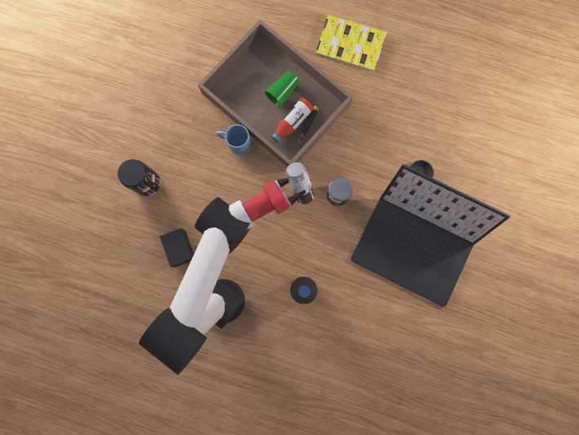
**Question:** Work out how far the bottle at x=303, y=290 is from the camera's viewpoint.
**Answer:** 1.17 m from the camera.

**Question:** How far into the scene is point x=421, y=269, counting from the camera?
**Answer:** Approximately 1.46 m.

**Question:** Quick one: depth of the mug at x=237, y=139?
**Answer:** About 1.53 m.

